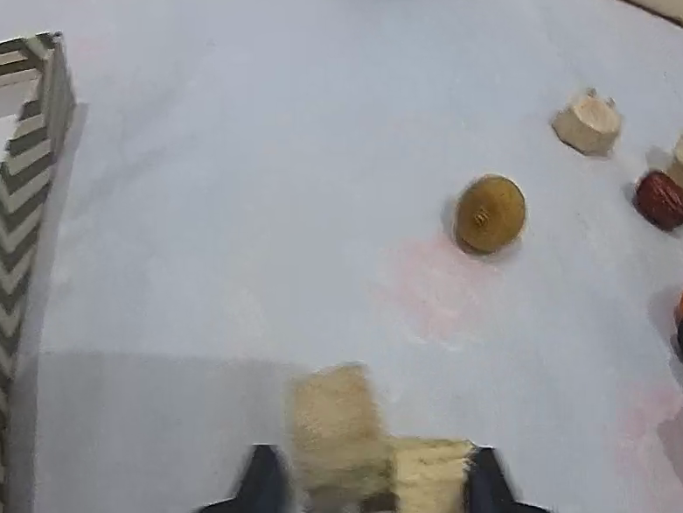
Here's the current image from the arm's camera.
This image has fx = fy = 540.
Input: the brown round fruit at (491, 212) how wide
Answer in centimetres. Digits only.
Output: 2.3
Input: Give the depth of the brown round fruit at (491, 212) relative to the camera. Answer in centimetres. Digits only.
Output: 16.6
